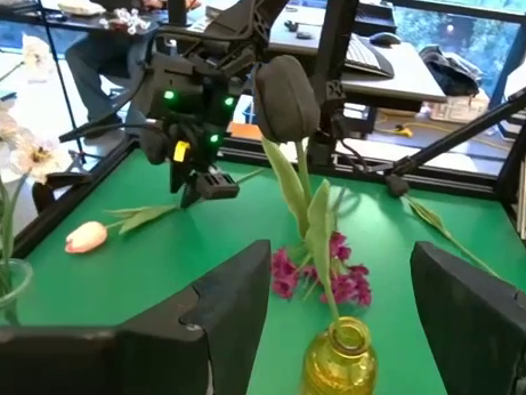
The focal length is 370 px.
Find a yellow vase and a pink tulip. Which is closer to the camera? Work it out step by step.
Yellow vase: at (340, 360), depth ≈ 28.8 cm
Pink tulip: at (83, 240), depth ≈ 47.4 cm
Comparison: 28.8 < 47.4
Closer: yellow vase
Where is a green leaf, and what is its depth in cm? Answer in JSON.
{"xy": [150, 214], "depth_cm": 55.1}
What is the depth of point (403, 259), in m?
0.55
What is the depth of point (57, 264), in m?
0.46
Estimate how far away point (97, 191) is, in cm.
59.3
